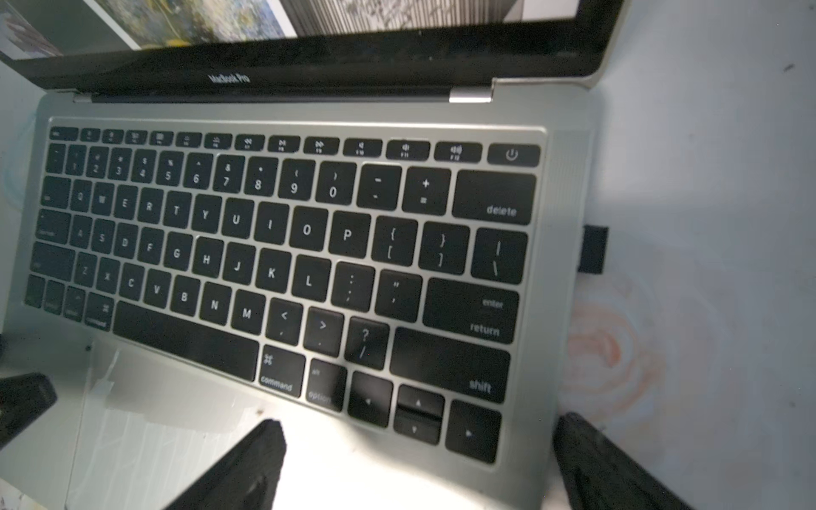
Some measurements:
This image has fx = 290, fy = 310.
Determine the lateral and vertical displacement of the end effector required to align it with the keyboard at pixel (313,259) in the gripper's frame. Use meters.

left: 0.04 m, up: 0.04 m

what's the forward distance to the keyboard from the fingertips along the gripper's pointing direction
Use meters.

0.04 m

